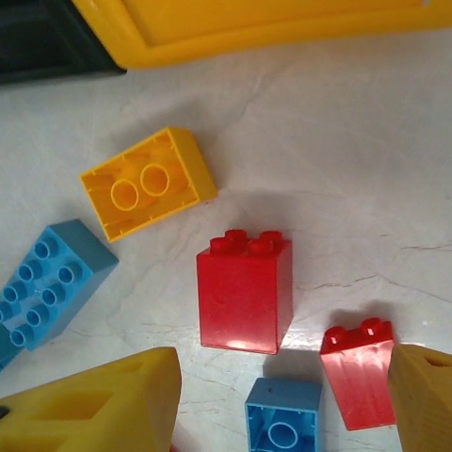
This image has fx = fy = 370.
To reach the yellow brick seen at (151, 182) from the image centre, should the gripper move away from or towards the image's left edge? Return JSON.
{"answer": "towards"}
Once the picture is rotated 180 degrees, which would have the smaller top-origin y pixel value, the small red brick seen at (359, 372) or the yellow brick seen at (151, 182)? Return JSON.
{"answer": "the small red brick"}
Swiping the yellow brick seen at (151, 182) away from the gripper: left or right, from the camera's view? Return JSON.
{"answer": "left"}
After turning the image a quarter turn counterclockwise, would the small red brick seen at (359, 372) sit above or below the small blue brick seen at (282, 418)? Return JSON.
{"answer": "above"}
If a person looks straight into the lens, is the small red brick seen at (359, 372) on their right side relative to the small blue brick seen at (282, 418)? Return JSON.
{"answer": "no"}
